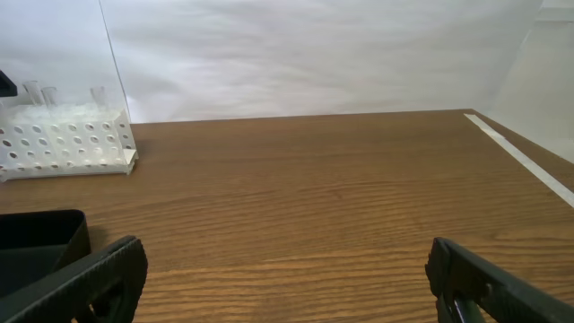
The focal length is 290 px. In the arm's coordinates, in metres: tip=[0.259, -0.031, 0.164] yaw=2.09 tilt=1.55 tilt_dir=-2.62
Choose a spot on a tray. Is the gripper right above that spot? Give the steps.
Tray: at (36, 237)
Spot straight below the gripper: below the image
Gap right in the image ~ -0.273 m
Gap up in the image ~ 0.161 m
Image right, in the arm's axes = (cos(yaw), sin(yaw)) = (cos(2.09), sin(2.09)) = (-0.496, 0.868)
Image up, in the arm's axes = (-sin(yaw), cos(yaw)) = (-0.868, -0.496)
Move = gap right * image right + gap up * image up = -0.273 * (-0.496, 0.868) + 0.161 * (-0.868, -0.496) = (-0.004, -0.317) m
Target = tip + move = (0.259, -0.031) + (-0.004, -0.317) = (0.255, -0.348) m
Length of the move = sqrt((-0.004)**2 + (-0.317)**2) = 0.317 m
Lined up (within 0.02 m)? 0.317 >= 0.02, so no
